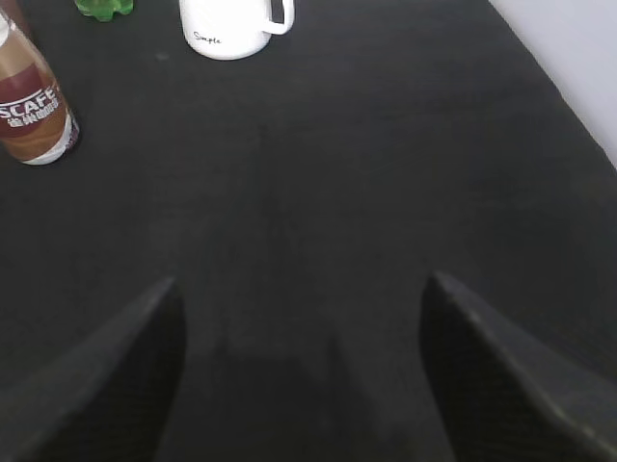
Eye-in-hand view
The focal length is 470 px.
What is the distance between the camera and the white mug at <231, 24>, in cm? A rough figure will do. About 38 centimeters
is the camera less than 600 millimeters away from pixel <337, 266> Yep
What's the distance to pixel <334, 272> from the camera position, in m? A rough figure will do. About 0.29 meters
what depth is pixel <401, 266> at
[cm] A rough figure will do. About 29 centimeters
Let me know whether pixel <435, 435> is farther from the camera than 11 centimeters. Yep
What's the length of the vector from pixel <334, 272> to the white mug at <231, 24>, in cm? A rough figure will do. About 22 centimeters
